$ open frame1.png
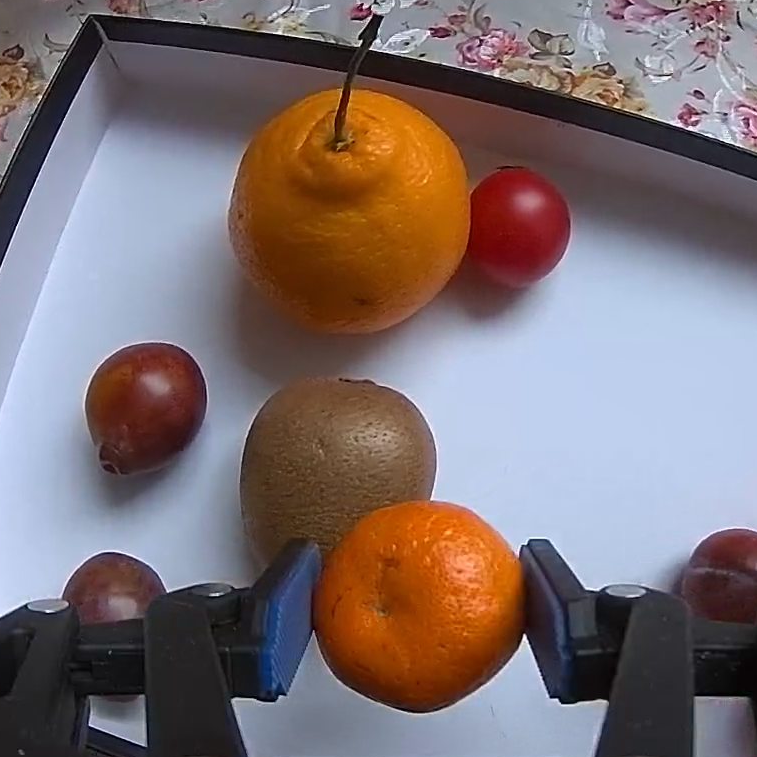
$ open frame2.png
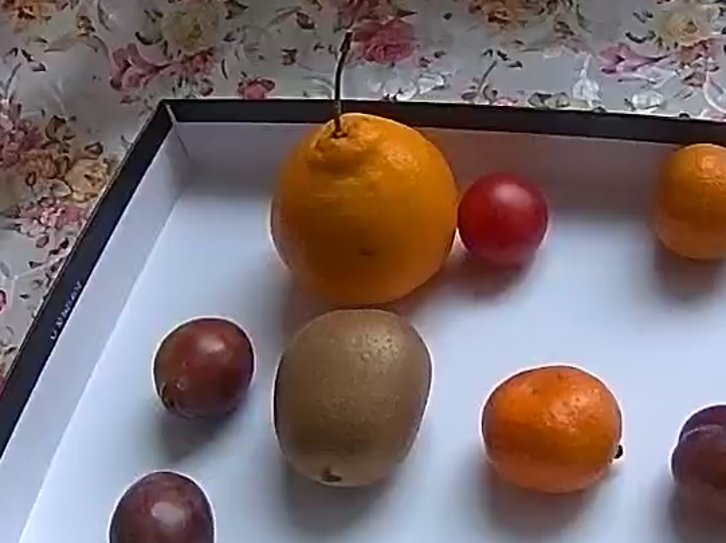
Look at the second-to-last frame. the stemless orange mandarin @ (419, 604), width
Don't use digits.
four centimetres
